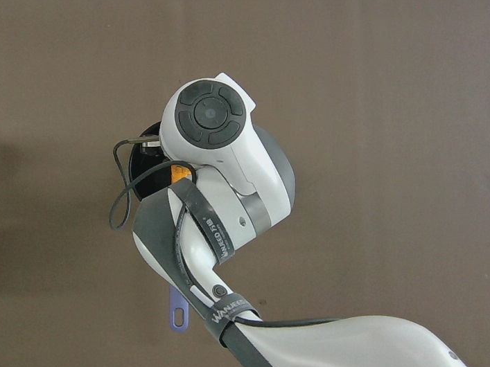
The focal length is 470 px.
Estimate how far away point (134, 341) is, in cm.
84.2
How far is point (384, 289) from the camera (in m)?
0.854
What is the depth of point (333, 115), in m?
0.898
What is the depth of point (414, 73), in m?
0.908
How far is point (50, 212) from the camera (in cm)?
86.3
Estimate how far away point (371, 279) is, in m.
0.856
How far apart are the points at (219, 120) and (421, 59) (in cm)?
65.0
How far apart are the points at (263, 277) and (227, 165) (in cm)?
44.3
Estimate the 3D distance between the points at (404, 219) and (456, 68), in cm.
31.2
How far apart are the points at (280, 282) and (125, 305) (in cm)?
28.1
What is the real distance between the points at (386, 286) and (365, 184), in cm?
18.7
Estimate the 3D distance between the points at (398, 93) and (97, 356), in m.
0.735
